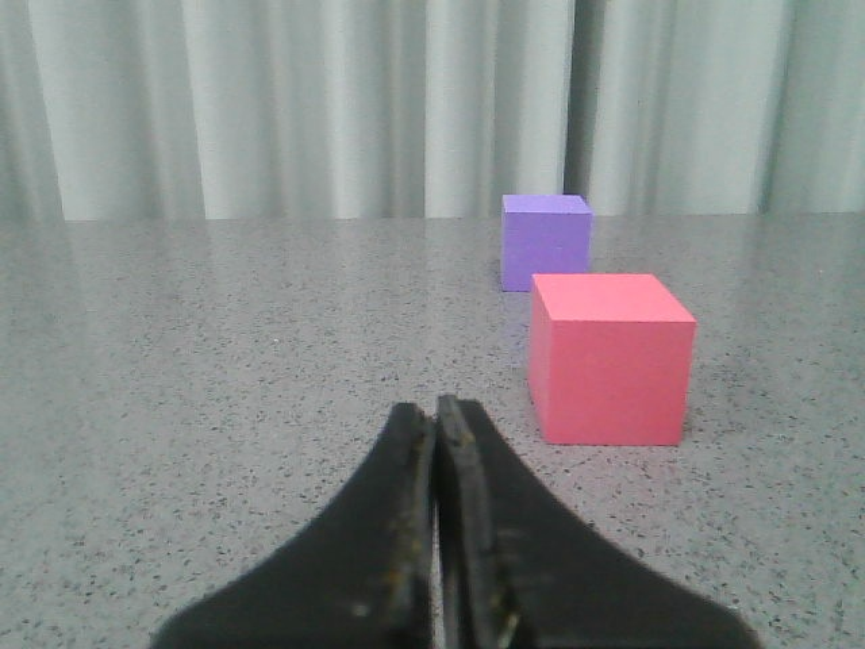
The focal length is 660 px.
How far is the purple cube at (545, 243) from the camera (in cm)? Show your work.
True span ≈ 6.1 cm
Endpoints: (502, 243), (588, 243)
Span in pixels = 588 − 502 = 86 px
Depth = focal length × true span / span in pixels = 660 × 6.1 / 86 = 46.8 cm
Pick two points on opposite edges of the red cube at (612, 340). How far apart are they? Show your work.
True span ≈ 8.1 cm
Endpoints: (612, 275), (612, 444)
Span in pixels = 444 − 275 = 169 px
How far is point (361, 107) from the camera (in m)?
0.673
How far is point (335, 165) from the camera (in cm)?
69.1
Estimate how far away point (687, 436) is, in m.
0.304
